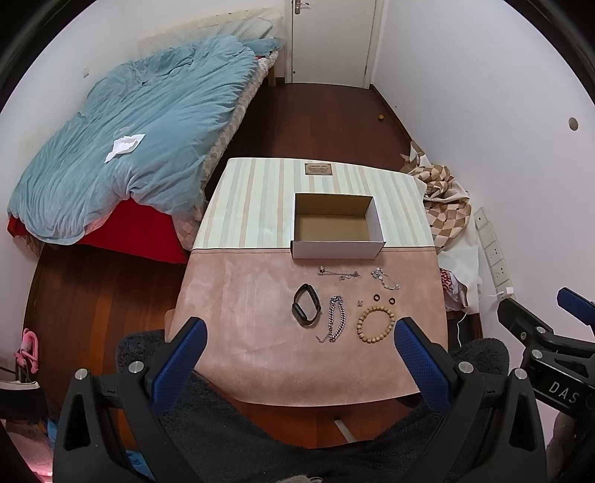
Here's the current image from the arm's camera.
From this vantage point, how far off is the point at (411, 250)?
491 mm
I'd like to know which is nearer the camera: the point at (152, 287) or the point at (405, 352).
The point at (405, 352)
The point at (407, 250) to the point at (405, 352), how far?
445 mm
Please determine how far apart the point at (152, 287) and the point at (411, 250) are.
1017 mm
What is the distance between the camera and the point at (404, 112)?
1400 mm
The point at (404, 112) is how far from the point at (276, 281)?
1723 mm
what depth is the point at (257, 321) at
408 mm
